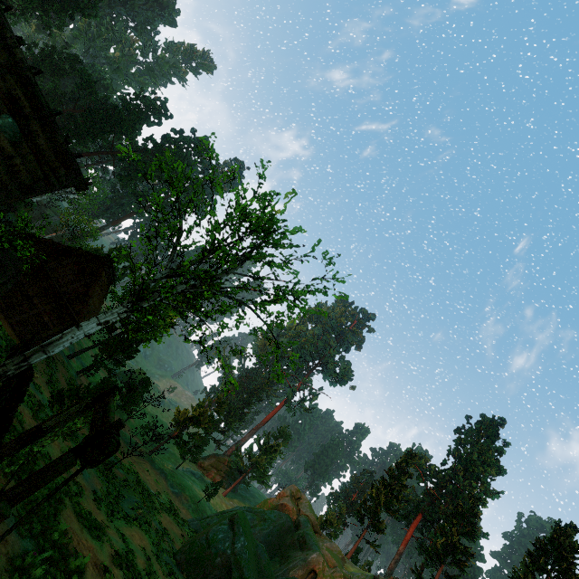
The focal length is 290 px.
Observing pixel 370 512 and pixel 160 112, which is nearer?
pixel 370 512

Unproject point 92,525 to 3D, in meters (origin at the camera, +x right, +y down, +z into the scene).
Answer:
(-8.92, 10.68, 13.12)

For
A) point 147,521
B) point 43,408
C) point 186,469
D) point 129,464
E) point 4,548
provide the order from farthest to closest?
point 186,469
point 129,464
point 147,521
point 43,408
point 4,548

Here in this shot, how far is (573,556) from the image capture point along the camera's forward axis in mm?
27453

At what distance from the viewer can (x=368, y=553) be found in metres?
79.6

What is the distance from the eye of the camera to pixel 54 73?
54938mm

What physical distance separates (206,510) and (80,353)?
90.4 ft

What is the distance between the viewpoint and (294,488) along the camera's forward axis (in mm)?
38969

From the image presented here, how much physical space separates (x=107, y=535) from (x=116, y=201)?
8019cm

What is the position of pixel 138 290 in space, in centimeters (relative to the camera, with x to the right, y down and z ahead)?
(-695, 6, 1335)

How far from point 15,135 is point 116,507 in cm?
2196

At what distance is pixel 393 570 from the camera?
4456 cm

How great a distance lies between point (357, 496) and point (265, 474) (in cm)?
2593

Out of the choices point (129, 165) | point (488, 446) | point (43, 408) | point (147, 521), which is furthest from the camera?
point (129, 165)

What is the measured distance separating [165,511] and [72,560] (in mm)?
21893

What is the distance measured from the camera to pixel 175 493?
111ft

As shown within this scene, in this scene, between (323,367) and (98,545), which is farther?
(323,367)

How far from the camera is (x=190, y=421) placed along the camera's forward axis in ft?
124

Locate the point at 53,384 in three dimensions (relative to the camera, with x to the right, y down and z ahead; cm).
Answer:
(-1867, 756, 2294)

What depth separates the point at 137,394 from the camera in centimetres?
3419

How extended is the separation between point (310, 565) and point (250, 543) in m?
10.4

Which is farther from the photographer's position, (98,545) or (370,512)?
(370,512)

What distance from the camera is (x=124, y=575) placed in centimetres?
1251
